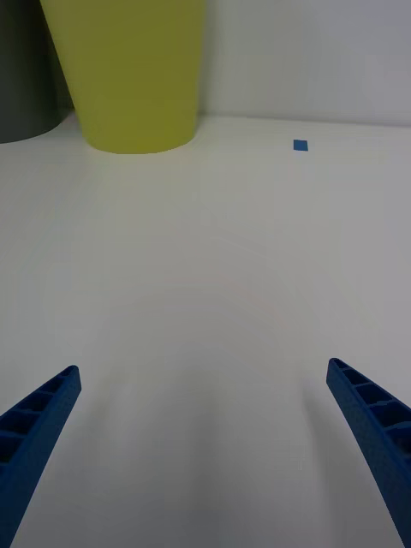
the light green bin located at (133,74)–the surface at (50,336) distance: 298 mm
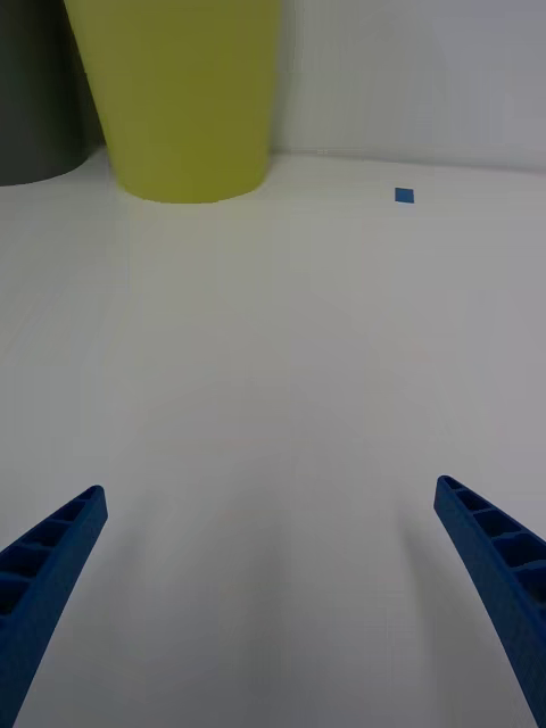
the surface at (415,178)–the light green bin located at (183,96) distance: 274 mm
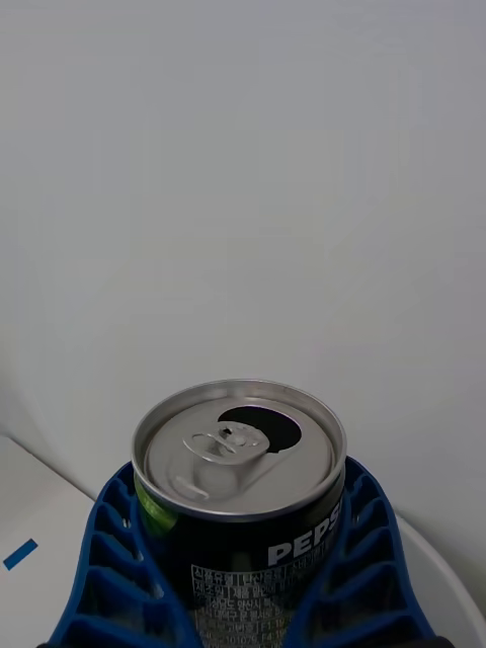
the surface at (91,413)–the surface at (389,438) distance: 327 mm
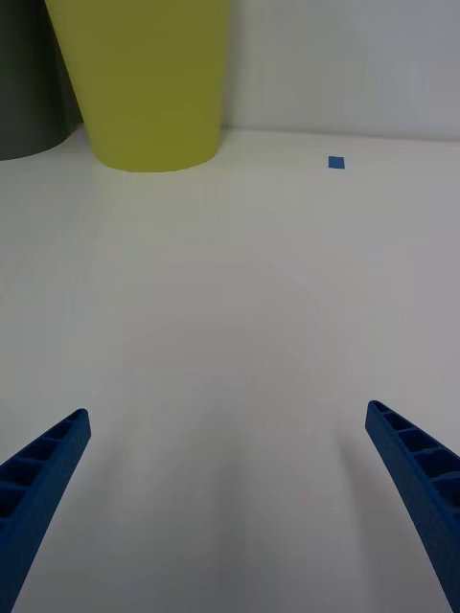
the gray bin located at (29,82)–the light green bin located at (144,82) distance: 158 mm
